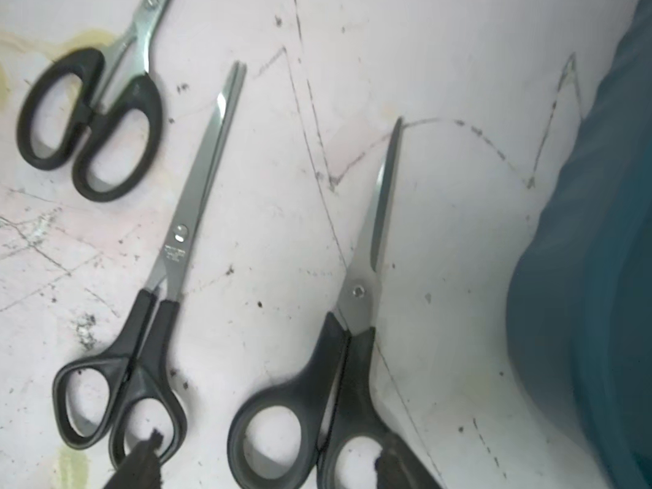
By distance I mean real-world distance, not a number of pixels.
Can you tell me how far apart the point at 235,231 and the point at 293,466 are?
0.083 meters

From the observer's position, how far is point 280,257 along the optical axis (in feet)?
0.522

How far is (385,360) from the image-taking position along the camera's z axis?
0.160 m

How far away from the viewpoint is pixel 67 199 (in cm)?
15.6

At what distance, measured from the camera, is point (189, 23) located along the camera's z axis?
161 millimetres

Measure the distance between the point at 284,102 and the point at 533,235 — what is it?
0.103 meters

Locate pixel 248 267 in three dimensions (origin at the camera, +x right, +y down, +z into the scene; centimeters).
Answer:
(-3.1, 0.8, 15.9)

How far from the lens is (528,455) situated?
0.160 m

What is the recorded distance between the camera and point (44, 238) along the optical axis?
15.5cm

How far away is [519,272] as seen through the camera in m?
0.155

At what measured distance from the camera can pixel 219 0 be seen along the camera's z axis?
0.162m

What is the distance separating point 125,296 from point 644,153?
0.533 feet

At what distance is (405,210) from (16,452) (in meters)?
0.177

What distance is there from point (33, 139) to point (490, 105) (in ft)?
0.605

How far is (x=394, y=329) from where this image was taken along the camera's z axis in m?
0.160

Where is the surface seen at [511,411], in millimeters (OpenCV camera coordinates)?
(64, 55, 161)

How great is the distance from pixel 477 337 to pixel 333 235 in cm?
6.2

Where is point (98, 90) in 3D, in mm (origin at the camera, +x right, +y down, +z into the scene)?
(-95, -60, 157)
